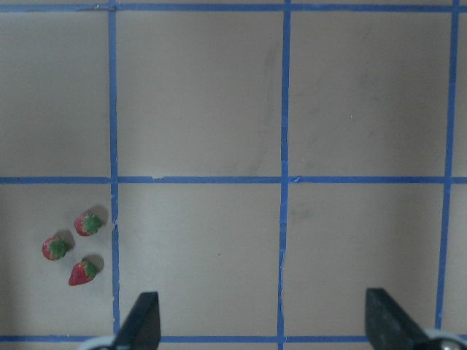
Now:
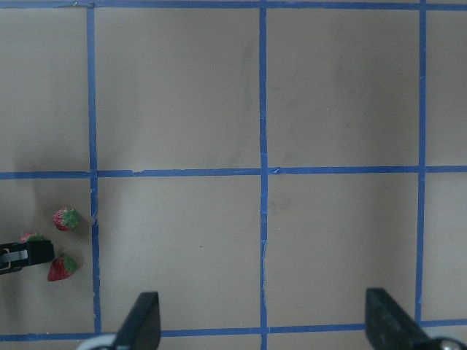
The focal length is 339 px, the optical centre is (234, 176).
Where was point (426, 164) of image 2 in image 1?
[452, 174]
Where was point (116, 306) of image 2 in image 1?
hidden
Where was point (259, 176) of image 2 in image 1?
[279, 185]
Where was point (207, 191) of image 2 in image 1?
[227, 199]
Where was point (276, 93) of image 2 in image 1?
[299, 100]
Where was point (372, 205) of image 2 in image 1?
[395, 216]
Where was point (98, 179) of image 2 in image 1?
[119, 184]
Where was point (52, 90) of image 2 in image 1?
[74, 95]
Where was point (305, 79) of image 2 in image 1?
[329, 86]
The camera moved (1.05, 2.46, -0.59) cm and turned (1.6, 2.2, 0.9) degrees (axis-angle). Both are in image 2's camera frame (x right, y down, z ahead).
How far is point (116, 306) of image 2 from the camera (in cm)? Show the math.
Match in image 1: hidden, so can't triangulate
Depth ≈ 49.3 cm
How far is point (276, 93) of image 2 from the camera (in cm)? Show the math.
Match in image 1: (299, 100)
Lens distortion: small
Corrected for the turn = (299, 100) rotated by (-1.6, -2.2, -0.9) degrees = (284, 109)
Parallax in y = 109 - 93 = 16 px
Pixels from centre = 109 - 176 = -67 px
Depth = (focal length · move down - pixels from centre · move ahead) / parallax = (339 · 2.46 - (-67) · (-0.59)) / 16 = (833.94 - 39.53) / 16 = 794.41 / 16 = 49.7 cm
